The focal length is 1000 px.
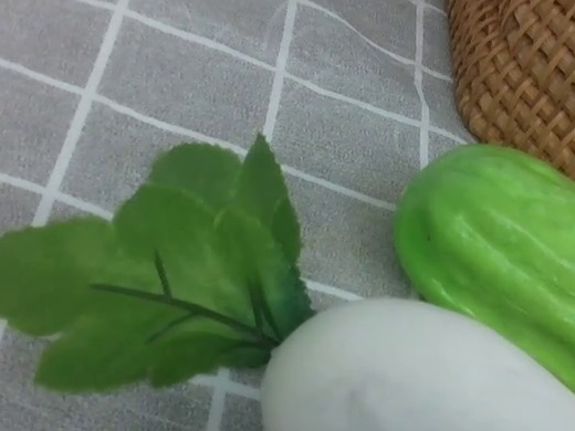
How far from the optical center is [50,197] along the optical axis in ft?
0.84

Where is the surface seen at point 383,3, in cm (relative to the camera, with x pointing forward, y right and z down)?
(39.0, 3.7, -8.1)

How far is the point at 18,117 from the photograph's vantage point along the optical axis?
269mm

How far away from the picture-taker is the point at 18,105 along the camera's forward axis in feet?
0.89

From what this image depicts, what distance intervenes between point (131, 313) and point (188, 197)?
27mm

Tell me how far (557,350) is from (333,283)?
0.209 ft

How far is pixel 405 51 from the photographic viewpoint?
0.37 m

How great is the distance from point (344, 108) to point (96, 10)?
0.266 feet

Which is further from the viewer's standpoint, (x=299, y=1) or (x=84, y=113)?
(x=299, y=1)

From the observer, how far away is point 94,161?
0.882 feet

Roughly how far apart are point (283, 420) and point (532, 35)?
0.19 metres

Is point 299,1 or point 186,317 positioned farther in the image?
point 299,1

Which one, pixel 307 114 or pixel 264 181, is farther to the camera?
pixel 307 114

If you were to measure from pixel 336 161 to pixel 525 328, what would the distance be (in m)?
0.08

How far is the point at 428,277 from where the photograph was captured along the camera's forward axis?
0.883 feet

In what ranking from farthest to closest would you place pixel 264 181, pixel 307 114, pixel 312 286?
pixel 307 114 > pixel 312 286 > pixel 264 181

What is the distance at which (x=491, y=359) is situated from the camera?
0.675 ft

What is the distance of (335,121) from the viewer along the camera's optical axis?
325 mm

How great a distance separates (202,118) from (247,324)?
101 millimetres

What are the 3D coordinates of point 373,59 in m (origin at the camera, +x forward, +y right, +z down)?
(0.360, 0.031, -0.056)

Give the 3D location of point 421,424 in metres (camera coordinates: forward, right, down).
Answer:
(0.188, 0.026, 0.040)

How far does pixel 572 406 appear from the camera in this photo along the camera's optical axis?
8.17 inches

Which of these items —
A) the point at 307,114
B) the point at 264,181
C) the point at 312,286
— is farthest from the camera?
the point at 307,114
